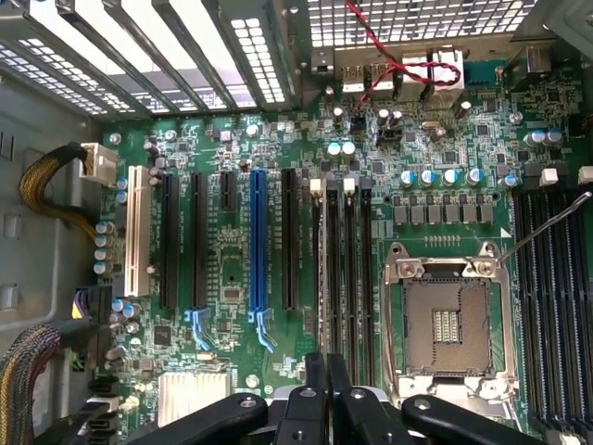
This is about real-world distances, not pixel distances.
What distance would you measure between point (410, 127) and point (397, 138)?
0.56 inches

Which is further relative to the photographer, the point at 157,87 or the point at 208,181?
the point at 208,181

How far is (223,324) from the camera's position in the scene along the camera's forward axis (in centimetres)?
23.9

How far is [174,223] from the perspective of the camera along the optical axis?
0.807ft

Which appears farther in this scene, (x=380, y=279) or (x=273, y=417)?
(x=380, y=279)

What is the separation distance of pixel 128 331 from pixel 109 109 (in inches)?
5.91

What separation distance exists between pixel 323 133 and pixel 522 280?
15.3 cm

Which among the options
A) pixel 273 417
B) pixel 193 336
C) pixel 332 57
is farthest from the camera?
pixel 193 336

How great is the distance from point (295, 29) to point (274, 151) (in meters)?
0.078

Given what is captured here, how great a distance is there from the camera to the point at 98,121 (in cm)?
26.0

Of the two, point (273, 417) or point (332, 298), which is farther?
point (332, 298)

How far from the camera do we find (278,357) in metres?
0.234

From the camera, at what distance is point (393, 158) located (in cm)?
23.8

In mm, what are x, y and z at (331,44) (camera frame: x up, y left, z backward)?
(105, -20, -208)

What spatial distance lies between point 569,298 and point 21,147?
0.330 meters

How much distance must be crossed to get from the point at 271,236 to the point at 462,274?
12.2cm

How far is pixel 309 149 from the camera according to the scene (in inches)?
9.64

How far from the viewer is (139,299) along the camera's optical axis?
0.248 metres

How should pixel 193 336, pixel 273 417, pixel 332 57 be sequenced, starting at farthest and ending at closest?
pixel 193 336, pixel 332 57, pixel 273 417

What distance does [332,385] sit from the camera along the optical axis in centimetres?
11.1

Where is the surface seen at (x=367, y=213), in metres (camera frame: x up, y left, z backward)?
(0.008, -0.046, -0.233)

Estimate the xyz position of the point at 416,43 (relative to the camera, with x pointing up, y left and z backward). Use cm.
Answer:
(10.5, -6.9, -20.6)

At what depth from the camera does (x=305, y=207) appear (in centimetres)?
24.1
